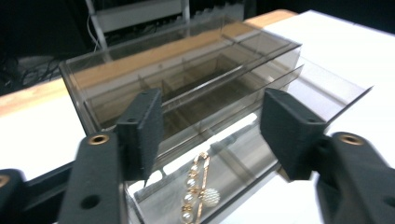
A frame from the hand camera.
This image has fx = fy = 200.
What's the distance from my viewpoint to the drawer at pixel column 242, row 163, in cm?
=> approx. 24.1 centimeters
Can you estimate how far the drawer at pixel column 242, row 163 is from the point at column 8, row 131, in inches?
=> approx. 12.8 inches
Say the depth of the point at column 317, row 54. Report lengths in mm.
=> approx. 417 millimeters
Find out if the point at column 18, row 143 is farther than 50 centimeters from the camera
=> nope
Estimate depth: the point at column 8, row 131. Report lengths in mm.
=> approx. 284 millimeters
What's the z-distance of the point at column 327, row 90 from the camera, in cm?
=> approx. 21.0 centimeters
